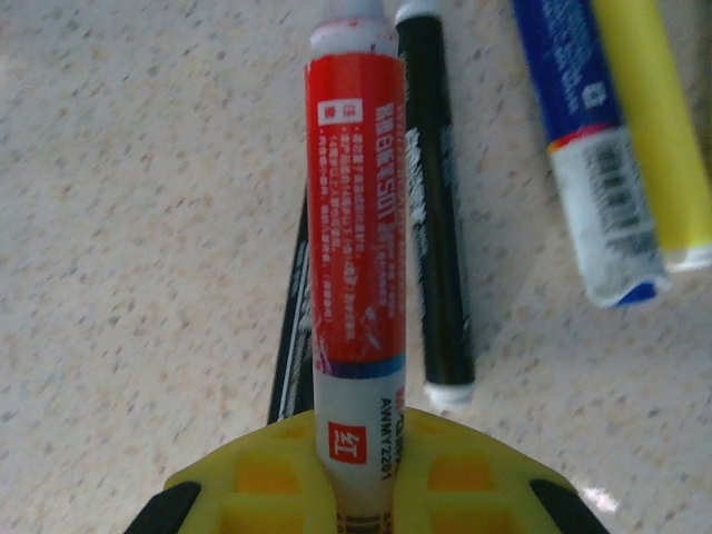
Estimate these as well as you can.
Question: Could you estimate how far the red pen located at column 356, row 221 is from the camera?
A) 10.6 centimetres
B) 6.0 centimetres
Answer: B) 6.0 centimetres

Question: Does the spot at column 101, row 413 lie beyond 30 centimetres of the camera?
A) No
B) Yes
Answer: A) No

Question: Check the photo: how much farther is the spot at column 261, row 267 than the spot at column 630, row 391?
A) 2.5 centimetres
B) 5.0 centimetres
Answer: A) 2.5 centimetres

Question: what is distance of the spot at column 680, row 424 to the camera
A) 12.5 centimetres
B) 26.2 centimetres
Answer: A) 12.5 centimetres

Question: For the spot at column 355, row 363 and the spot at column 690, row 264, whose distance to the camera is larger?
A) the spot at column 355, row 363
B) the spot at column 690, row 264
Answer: B) the spot at column 690, row 264

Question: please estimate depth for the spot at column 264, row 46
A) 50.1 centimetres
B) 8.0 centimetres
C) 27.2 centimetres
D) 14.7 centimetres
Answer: D) 14.7 centimetres

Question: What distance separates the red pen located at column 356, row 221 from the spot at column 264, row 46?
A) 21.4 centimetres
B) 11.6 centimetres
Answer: B) 11.6 centimetres

